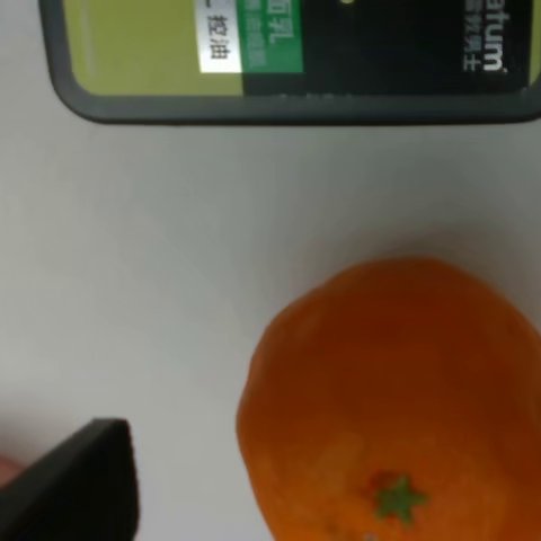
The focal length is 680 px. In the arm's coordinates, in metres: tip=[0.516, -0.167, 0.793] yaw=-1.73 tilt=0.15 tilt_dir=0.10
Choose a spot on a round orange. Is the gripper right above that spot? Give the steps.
Round orange: pixel (407, 416)
Spot straight below the gripper: (386, 406)
Offset right in the picture ≈ 0.004 m
Offset up in the picture ≈ -0.002 m
Picture right, in the arm's axes = (cos(yaw), sin(yaw)) = (cos(-1.73), sin(-1.73)) = (-0.159, -0.987)
Picture up, in the arm's axes = (-sin(yaw), cos(yaw)) = (0.987, -0.159)
Move = offset right × picture right + offset up × picture up = 0.004 × (-0.159, -0.987) + (-0.002) × (0.987, -0.159) = (-0.003, -0.004) m
Target = tip + move = (0.516, -0.167) + (-0.003, -0.004) = (0.513, -0.171) m
Distance to move = √((-0.003)² + (-0.004)²) = 0.005 m
Lined up (within 0.02 m)? 0.005 < 0.02, so yes
